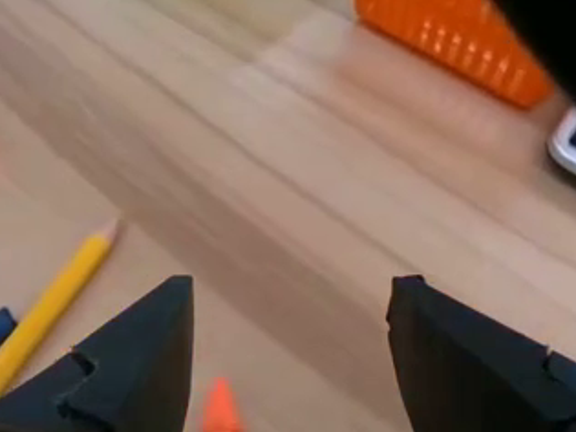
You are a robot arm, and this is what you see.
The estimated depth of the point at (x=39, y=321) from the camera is 16.5 centimeters.
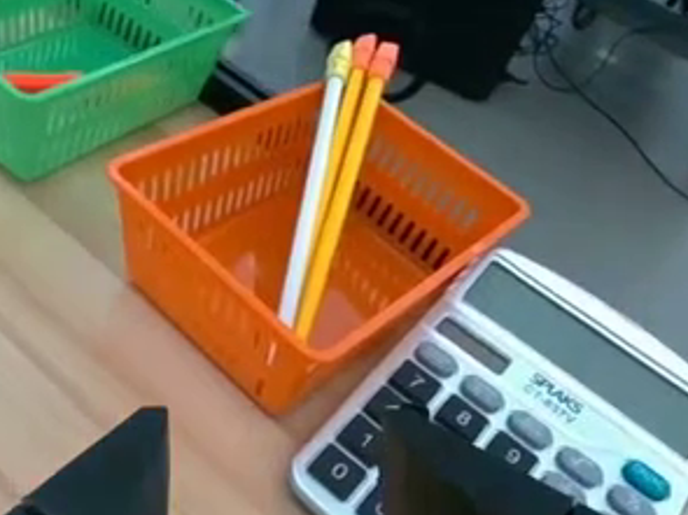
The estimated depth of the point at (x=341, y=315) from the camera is 33.8 centimeters.
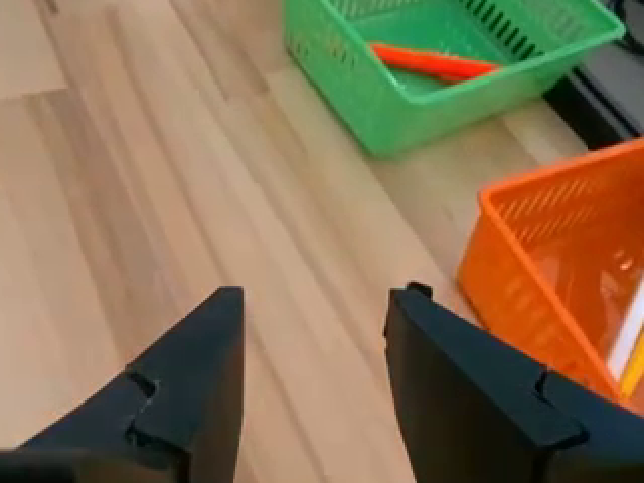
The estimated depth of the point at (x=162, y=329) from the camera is 25.1 centimeters.
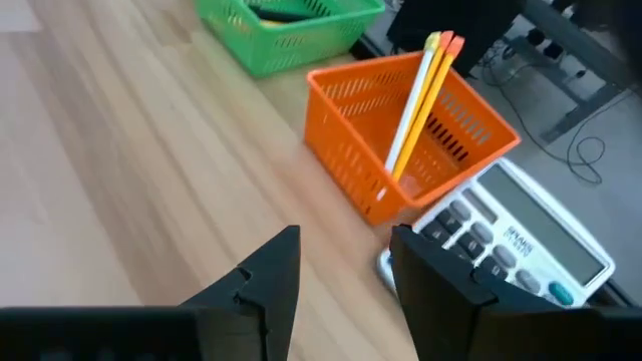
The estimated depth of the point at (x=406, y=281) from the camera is 9.1 centimeters.
